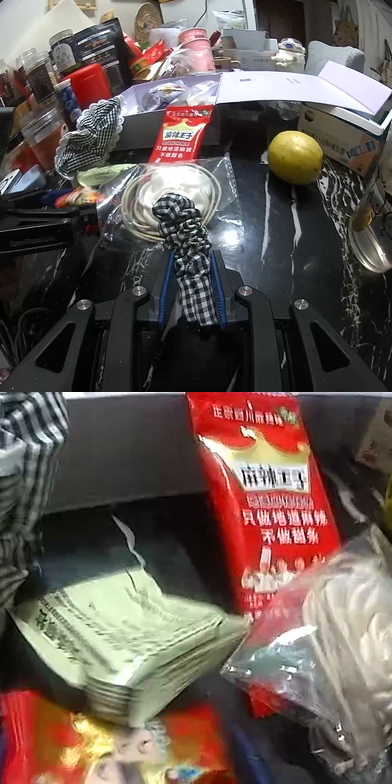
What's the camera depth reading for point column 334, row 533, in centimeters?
17.1
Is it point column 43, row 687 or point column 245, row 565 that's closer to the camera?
point column 43, row 687
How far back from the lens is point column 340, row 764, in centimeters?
12.8
